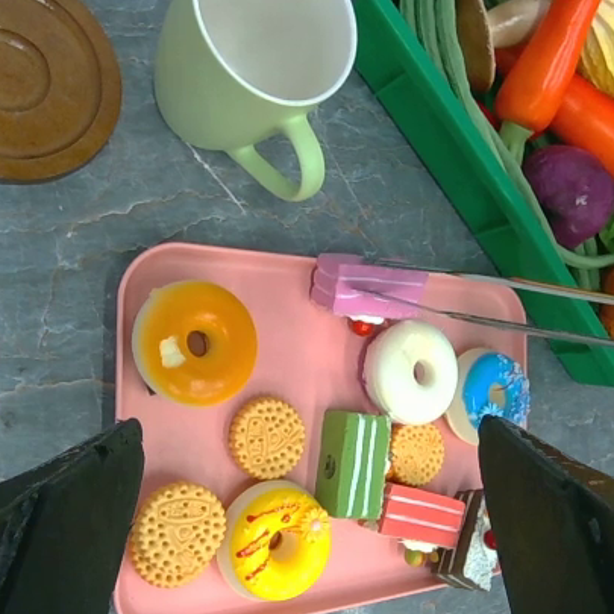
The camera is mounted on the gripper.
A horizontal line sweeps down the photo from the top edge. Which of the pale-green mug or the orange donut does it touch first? The pale-green mug.
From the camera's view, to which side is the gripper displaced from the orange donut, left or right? Right.
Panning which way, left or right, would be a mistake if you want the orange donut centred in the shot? Right.
